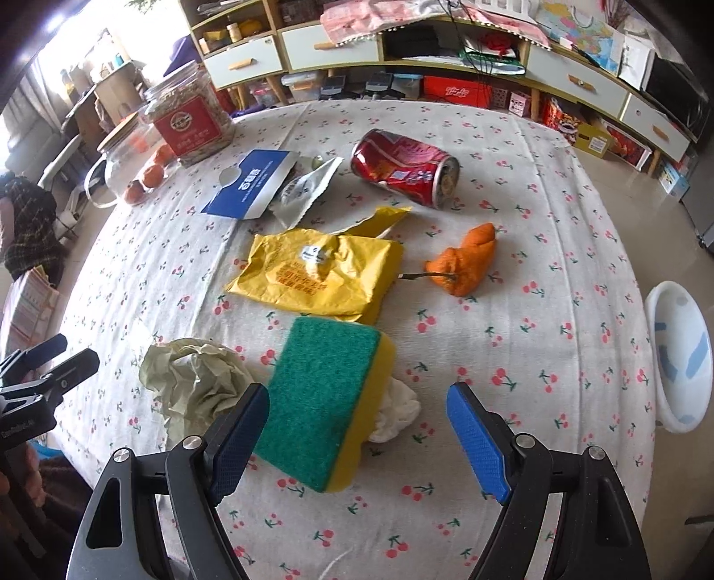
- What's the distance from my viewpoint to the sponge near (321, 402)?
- Approximately 0.128 metres.
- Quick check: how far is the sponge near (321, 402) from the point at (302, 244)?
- Approximately 0.123 metres.
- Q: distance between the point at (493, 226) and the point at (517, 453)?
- Approximately 0.172 metres.
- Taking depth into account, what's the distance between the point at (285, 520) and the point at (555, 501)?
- Approximately 0.182 metres.
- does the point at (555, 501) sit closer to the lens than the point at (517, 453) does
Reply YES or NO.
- NO.
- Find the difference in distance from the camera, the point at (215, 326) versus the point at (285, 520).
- Approximately 0.060 metres.
